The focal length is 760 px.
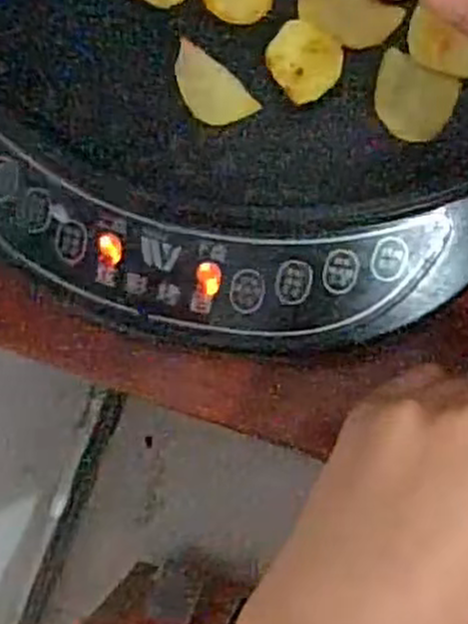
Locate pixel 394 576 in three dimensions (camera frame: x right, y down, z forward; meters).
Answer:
(0.051, 0.083, 0.236)

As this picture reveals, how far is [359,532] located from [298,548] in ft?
0.076

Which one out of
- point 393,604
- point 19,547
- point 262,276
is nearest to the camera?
point 393,604

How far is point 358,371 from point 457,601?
0.101 metres

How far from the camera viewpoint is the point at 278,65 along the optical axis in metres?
0.304

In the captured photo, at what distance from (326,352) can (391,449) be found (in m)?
0.070

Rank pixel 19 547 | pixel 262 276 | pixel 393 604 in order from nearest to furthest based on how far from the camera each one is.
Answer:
pixel 393 604
pixel 262 276
pixel 19 547

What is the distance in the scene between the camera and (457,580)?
9.28 inches

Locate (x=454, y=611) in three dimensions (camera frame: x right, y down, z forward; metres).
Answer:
(0.070, 0.095, 0.237)

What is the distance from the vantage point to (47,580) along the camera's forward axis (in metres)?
1.068

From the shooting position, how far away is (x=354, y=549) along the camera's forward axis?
9.56 inches

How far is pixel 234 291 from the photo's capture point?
0.296 metres

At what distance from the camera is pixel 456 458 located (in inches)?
9.35

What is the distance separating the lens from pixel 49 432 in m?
0.924

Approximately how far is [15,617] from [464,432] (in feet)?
2.948

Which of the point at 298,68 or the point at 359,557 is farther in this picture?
the point at 298,68

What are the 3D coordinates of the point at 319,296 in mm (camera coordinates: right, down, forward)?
(34, -6, 291)

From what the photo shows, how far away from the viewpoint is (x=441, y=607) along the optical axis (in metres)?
0.236

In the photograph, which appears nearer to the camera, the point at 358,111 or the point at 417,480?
the point at 417,480

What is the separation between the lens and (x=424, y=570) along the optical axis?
235 mm

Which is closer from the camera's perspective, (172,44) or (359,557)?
(359,557)

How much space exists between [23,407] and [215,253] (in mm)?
615

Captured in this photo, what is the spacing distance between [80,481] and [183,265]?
0.830 m
